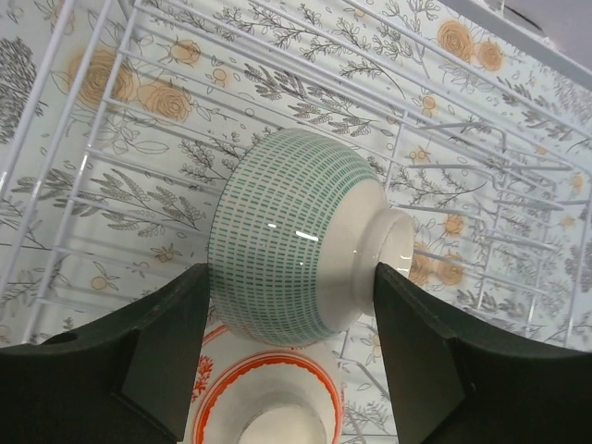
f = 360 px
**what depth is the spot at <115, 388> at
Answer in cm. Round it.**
7 cm

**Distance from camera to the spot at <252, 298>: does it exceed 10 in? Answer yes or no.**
No

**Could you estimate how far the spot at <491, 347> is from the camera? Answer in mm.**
67 mm

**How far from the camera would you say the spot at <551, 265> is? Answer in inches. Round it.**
14 in

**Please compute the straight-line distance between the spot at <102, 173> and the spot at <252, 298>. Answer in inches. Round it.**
6 in

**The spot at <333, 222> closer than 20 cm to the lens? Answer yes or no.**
Yes

